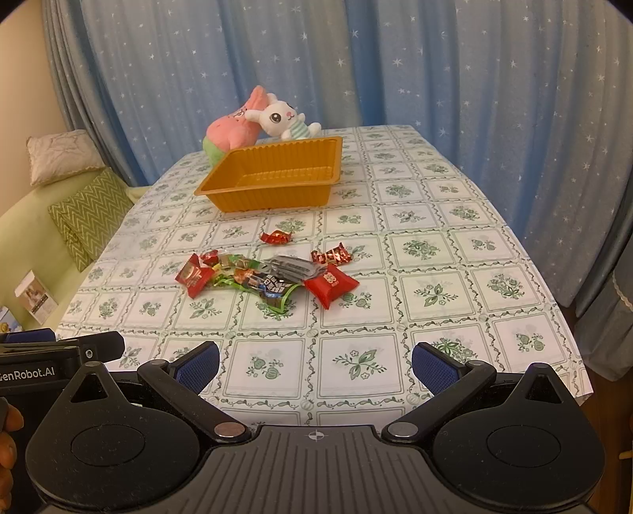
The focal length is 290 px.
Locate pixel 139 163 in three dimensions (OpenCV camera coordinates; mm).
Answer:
(-948, -590, 1300)

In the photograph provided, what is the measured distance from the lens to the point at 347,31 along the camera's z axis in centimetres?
64.7

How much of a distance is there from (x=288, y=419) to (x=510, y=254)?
1.208 ft

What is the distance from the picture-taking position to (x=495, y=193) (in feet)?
3.00

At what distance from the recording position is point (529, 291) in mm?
314

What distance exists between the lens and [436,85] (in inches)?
30.22

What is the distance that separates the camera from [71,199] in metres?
0.99

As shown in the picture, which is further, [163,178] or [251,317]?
[163,178]

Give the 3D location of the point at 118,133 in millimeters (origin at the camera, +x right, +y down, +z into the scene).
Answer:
(-1041, -738, 1169)

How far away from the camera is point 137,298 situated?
411mm

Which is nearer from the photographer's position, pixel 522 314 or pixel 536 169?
pixel 522 314

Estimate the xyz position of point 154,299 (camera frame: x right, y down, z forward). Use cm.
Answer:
(-24.8, 4.1, 40.5)

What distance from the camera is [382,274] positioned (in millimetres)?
378

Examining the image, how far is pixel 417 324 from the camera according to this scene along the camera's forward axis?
315mm

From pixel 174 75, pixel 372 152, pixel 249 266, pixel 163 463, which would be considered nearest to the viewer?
pixel 163 463

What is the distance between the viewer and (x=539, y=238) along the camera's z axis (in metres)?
1.03

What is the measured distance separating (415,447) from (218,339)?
32.2 centimetres

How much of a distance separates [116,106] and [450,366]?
1679 millimetres

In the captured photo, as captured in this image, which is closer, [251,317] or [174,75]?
[251,317]

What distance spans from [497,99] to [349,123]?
509 mm

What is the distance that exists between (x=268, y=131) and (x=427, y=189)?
1.398 ft

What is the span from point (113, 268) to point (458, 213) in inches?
25.42

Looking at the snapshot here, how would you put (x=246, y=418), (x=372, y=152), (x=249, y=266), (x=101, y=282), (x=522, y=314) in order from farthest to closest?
(x=372, y=152) > (x=101, y=282) > (x=249, y=266) > (x=522, y=314) > (x=246, y=418)
